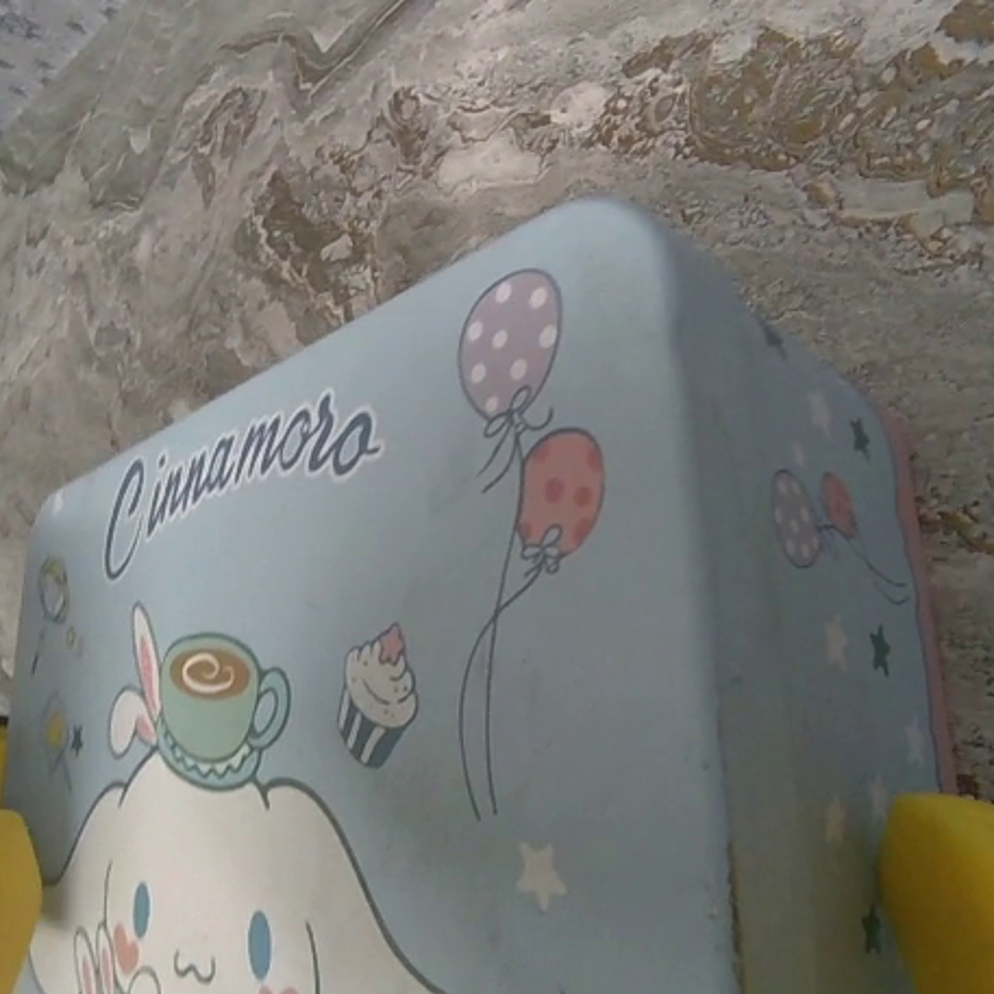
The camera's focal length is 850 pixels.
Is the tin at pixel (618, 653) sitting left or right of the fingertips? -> right
